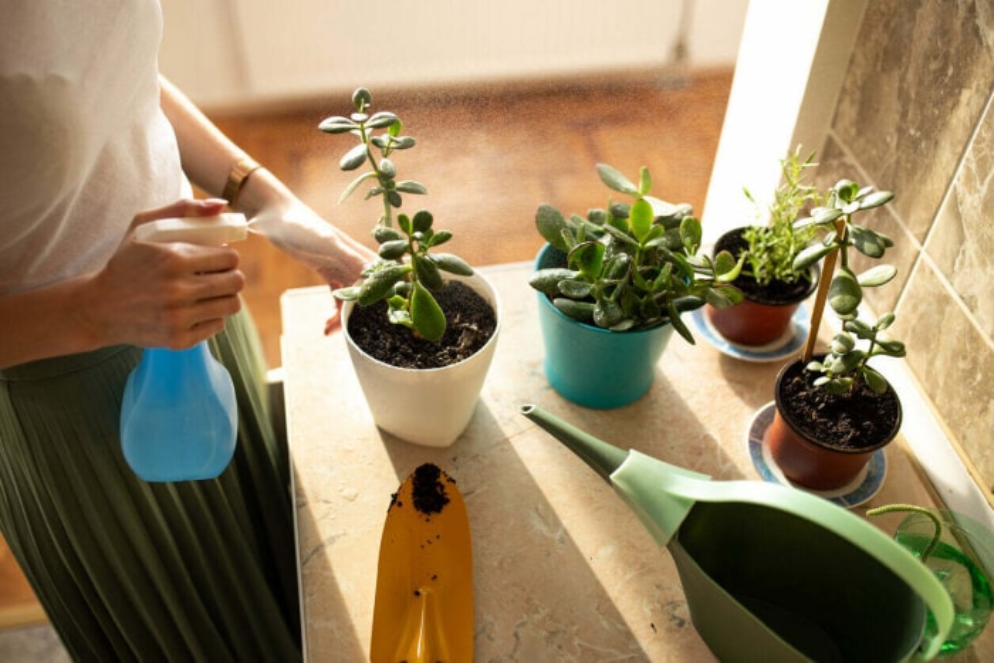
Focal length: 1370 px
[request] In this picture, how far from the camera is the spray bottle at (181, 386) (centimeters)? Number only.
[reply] 110.9
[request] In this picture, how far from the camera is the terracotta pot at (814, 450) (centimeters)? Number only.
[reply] 115.6
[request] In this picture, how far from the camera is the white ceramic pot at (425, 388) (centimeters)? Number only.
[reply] 116.3
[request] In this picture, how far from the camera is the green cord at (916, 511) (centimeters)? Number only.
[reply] 110.9
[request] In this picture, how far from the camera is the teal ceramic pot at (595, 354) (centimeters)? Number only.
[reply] 121.4
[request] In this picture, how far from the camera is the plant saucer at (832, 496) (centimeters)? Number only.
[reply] 119.8
